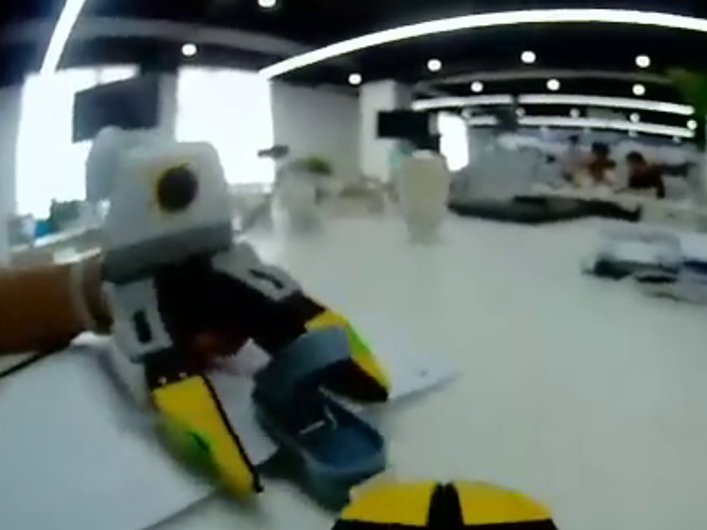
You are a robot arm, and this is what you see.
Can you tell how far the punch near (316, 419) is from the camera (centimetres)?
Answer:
Depth: 14.2 cm.
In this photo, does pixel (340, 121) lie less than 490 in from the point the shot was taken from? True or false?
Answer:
true
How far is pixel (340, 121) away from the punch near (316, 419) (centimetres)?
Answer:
642.9 cm
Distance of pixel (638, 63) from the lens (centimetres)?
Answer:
372.1 cm or so.
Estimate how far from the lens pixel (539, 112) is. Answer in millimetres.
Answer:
I'd say 5011 mm.
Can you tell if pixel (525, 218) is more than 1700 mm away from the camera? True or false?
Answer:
false
